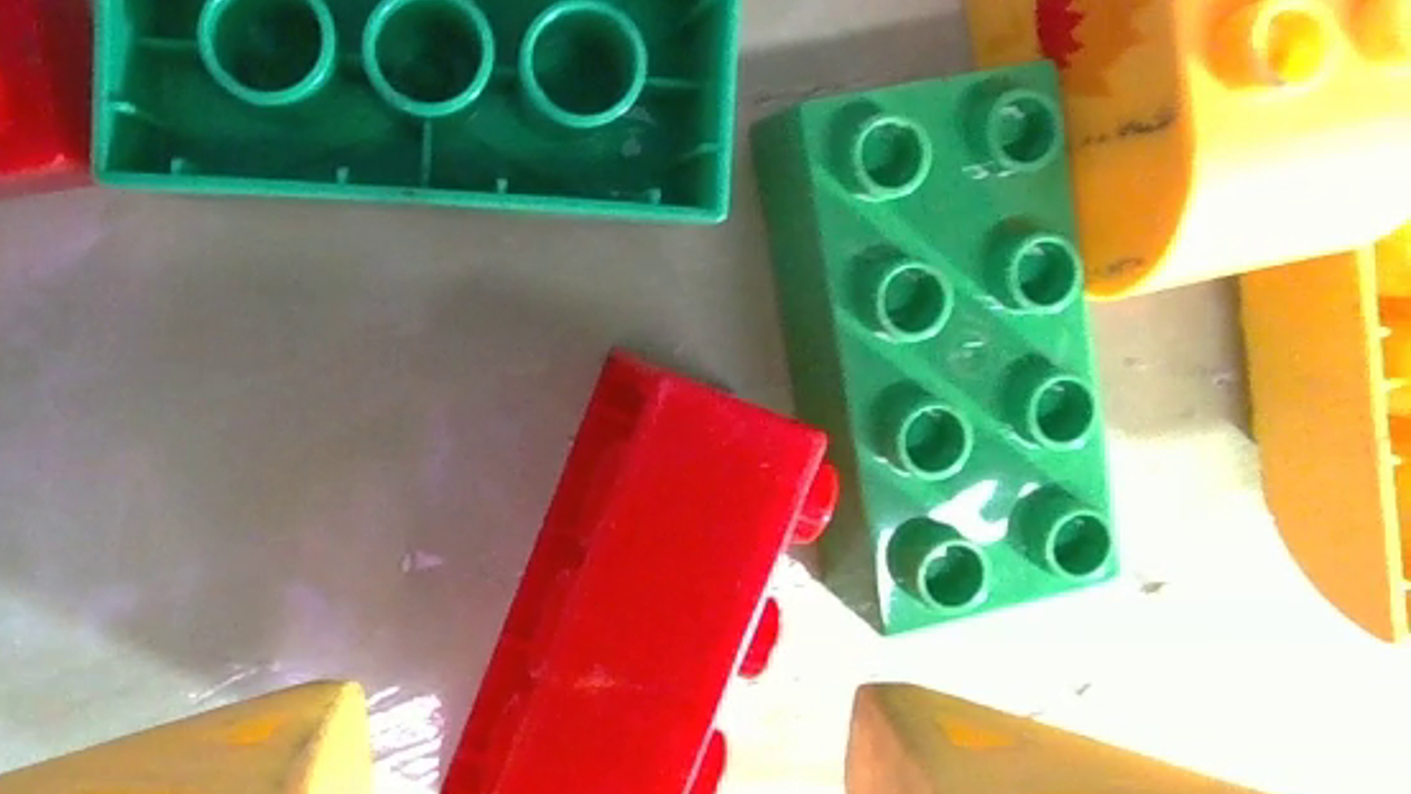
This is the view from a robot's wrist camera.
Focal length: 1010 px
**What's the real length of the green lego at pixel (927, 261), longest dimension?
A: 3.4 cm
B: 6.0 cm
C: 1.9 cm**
B

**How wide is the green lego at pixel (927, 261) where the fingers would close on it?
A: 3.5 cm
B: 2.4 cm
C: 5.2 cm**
A

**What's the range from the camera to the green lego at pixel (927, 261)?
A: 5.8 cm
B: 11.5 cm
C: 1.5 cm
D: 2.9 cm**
B

